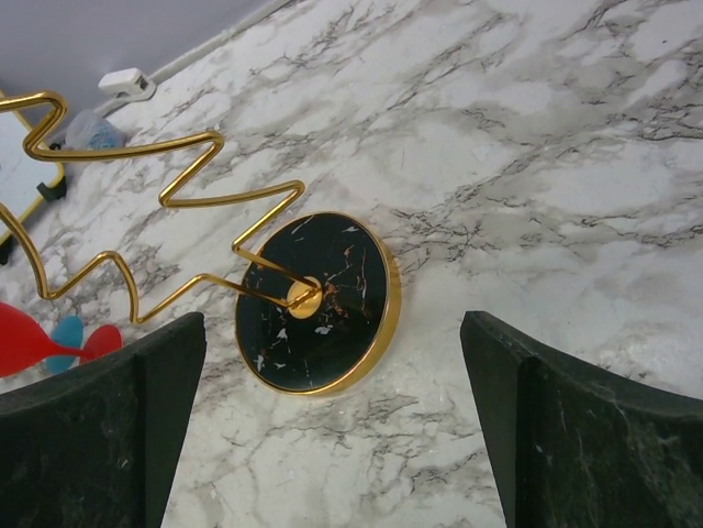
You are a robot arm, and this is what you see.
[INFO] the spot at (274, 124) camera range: 48.1 centimetres
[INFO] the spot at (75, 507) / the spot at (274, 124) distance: 45.2 centimetres
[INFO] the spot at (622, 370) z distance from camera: 25.2 centimetres
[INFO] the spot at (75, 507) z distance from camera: 7.8 centimetres
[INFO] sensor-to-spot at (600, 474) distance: 6.9 centimetres
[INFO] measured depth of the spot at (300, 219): 38.7 centimetres
